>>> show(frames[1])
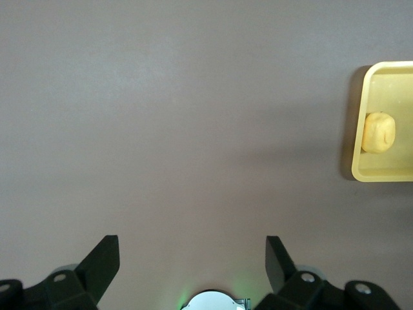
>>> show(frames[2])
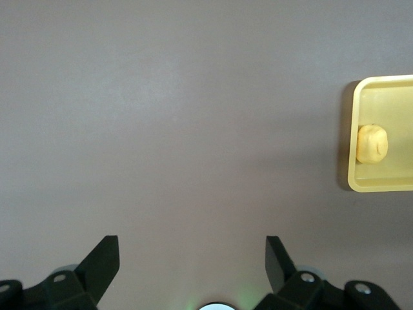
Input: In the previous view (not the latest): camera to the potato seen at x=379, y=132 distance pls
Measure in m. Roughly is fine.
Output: 0.53 metres.
